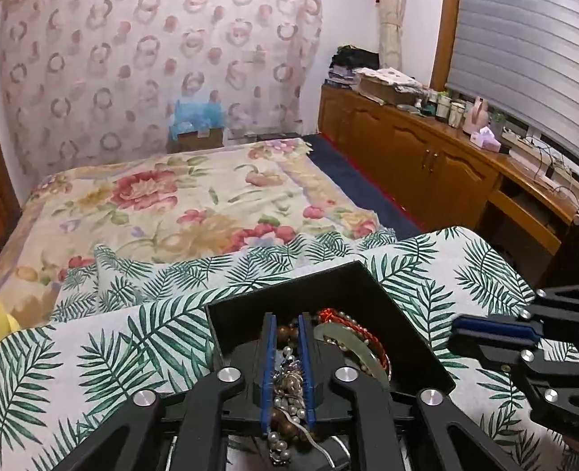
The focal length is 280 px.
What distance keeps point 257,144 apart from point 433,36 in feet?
4.922

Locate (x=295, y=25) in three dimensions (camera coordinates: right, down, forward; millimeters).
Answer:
(45, -1518, 1565)

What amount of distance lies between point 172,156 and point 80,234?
575 millimetres

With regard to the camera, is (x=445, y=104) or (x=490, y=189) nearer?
(x=490, y=189)

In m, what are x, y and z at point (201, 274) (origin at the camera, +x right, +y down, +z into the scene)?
(-0.206, 0.090, 0.616)

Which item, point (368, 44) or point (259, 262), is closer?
point (259, 262)

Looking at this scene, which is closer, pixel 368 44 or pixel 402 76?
pixel 402 76

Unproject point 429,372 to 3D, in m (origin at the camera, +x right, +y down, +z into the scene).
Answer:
(0.099, 0.094, 0.157)

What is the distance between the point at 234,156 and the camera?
117.7 centimetres

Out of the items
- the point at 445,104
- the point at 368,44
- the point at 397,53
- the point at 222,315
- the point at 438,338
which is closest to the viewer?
the point at 222,315

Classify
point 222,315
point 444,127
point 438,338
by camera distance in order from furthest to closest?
point 444,127 → point 438,338 → point 222,315

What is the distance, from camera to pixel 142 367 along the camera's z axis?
0.592 ft

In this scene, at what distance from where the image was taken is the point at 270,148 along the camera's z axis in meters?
1.260

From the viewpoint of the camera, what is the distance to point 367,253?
30.9 centimetres

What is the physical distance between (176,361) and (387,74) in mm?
1856

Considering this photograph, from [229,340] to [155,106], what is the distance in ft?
6.174

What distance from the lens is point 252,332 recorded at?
200mm

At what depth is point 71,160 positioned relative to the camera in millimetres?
1433

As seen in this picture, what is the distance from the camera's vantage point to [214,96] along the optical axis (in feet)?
5.607

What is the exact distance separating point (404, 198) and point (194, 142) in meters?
1.332

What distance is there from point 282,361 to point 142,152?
1945 mm

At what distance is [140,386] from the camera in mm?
168

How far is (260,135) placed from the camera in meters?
1.985
